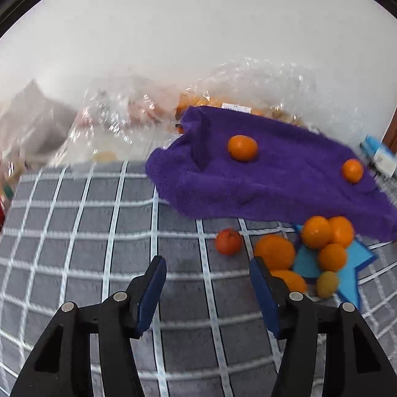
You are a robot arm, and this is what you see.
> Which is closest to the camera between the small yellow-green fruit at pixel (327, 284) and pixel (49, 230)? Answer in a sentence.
Between the small yellow-green fruit at pixel (327, 284) and pixel (49, 230), the one closer to the camera is the small yellow-green fruit at pixel (327, 284).
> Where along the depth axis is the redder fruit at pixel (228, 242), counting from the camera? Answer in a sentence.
Seen from the camera, the redder fruit at pixel (228, 242) lies at a depth of 5.9 inches.
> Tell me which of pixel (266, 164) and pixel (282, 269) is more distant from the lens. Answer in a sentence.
Measured from the camera, the farther of pixel (266, 164) and pixel (282, 269) is pixel (266, 164).
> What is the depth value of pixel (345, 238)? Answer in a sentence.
From the lens, pixel (345, 238) is about 5.8 inches away.
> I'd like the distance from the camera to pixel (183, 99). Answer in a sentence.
Pixel (183, 99) is at a depth of 12.9 inches.
